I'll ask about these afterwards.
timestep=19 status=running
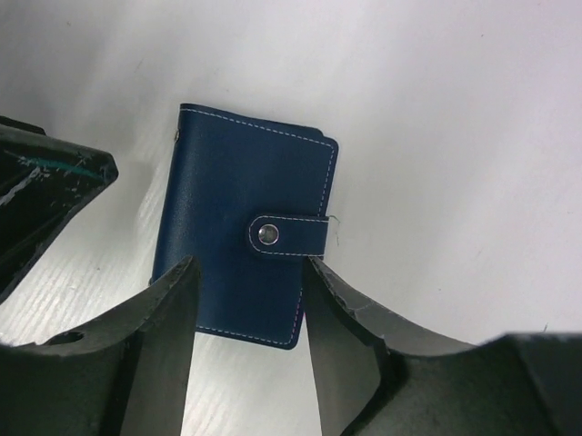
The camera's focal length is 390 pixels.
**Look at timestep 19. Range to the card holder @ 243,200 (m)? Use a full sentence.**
The distance between the lens and the card holder @ 243,200 is 0.183 m.

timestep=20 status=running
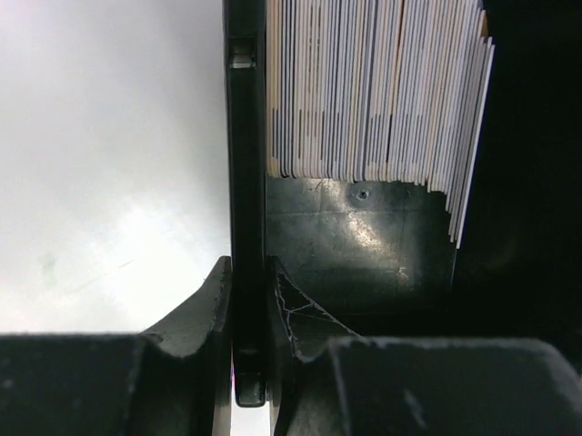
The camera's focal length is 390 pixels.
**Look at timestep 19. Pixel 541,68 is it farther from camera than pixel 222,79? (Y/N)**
Y

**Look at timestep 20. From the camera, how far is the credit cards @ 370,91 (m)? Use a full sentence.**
The credit cards @ 370,91 appear at a camera distance of 0.173 m.

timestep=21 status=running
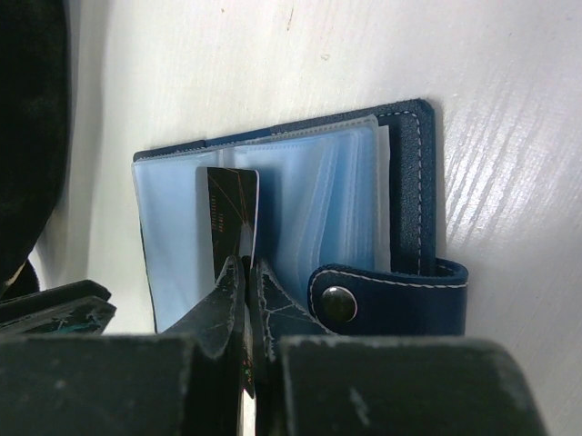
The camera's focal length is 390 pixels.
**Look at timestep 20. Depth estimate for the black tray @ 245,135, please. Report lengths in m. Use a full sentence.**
From the lens, the black tray @ 245,135 is about 0.100 m away.

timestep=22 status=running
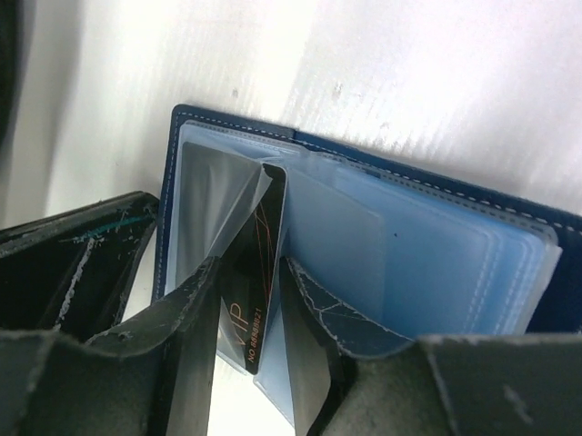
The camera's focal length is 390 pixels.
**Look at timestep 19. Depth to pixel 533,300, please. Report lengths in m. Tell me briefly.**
The z-distance from the camera to pixel 533,300 is 0.229 m.

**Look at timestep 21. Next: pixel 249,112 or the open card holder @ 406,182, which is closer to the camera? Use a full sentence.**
Out of pixel 249,112 and the open card holder @ 406,182, closest to the camera is the open card holder @ 406,182.

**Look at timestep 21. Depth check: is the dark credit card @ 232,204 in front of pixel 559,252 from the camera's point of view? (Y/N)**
N

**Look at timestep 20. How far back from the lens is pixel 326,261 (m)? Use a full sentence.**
Seen from the camera, pixel 326,261 lies at a depth of 0.198 m.

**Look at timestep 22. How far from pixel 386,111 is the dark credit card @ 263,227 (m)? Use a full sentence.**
Going straight from the dark credit card @ 263,227 to pixel 386,111 covers 0.055 m.

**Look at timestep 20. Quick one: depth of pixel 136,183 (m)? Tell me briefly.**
Looking through the camera, pixel 136,183 is about 0.178 m away.

